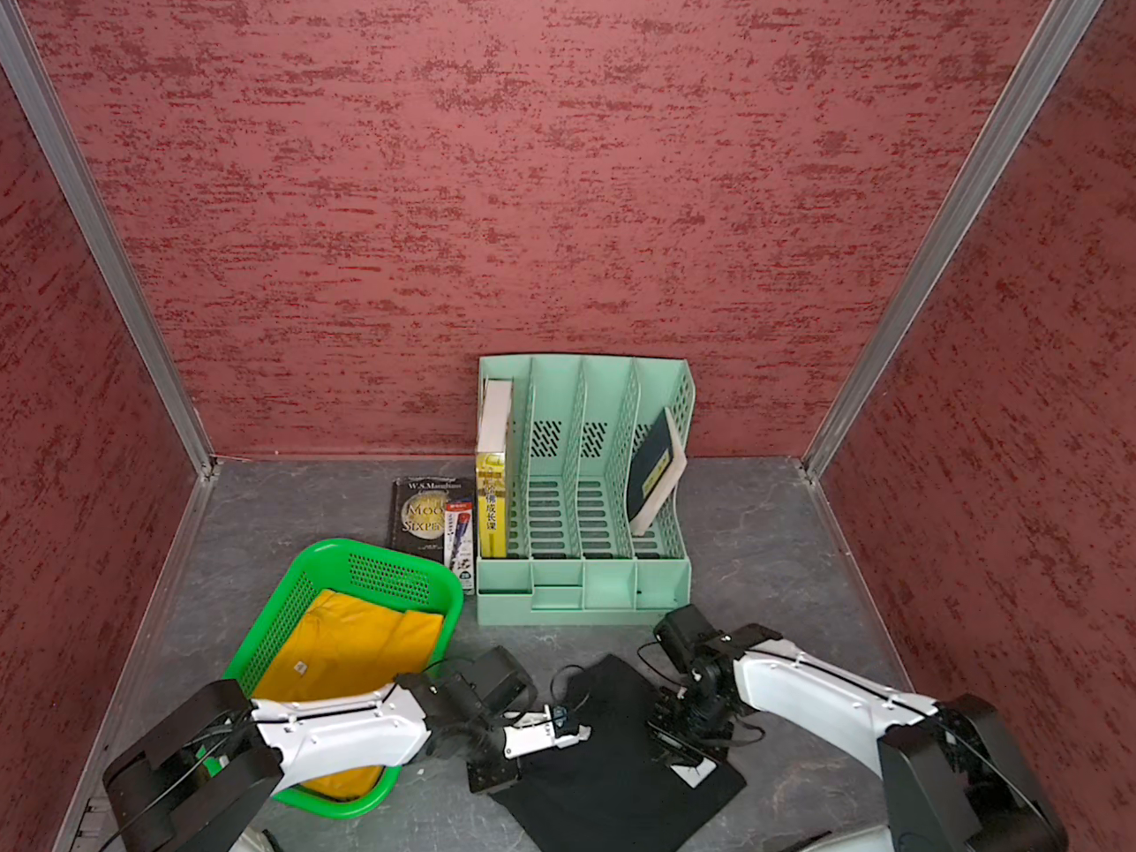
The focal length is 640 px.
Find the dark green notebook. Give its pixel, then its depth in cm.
(658, 460), 102.8 cm
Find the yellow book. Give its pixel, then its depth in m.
(492, 450), 0.867 m
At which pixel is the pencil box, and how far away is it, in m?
(459, 518), 1.094 m
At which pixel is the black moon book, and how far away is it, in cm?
(418, 501), 113.9 cm
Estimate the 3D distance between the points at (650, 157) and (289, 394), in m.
0.70
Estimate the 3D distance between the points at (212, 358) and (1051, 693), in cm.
128.3
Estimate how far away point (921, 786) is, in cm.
44.3
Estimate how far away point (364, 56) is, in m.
0.76
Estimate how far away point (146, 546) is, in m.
1.08
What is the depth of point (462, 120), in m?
0.80
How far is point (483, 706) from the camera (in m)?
0.67
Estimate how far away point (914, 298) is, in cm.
98.2
